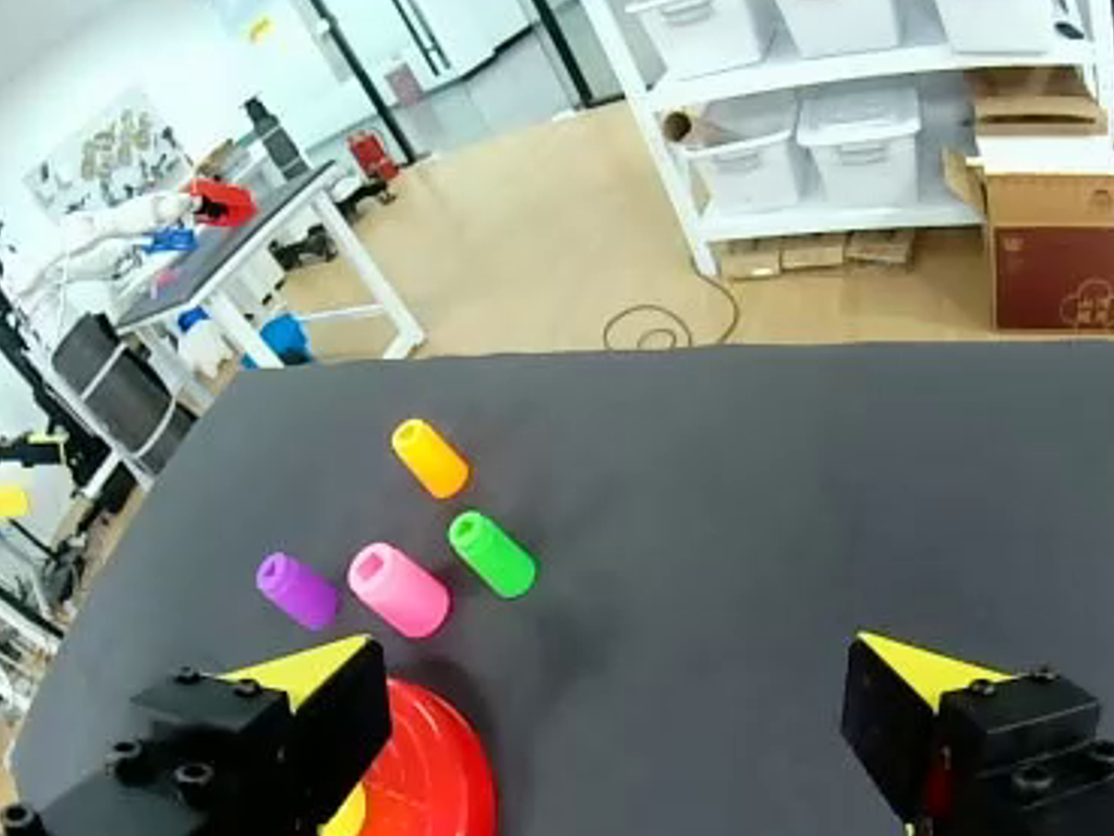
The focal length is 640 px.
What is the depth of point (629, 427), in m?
0.416
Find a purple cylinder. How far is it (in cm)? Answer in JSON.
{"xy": [294, 587], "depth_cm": 37.0}
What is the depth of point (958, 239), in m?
1.590
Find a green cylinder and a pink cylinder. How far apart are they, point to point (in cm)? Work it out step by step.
Green cylinder: pixel (496, 556), depth ≈ 34.4 cm
Pink cylinder: pixel (387, 577), depth ≈ 33.5 cm
Offset across the image ≈ 6.4 cm
Depth offset = 34.4 - 33.5 = 0.9 cm
Straight-line distance = sqrt(offset across the image^2 + depth offset^2) = sqrt(6.4^2 + 0.9^2) = 6.5 cm
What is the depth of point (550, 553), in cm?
37.0
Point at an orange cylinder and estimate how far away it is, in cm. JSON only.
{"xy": [421, 445], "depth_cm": 41.8}
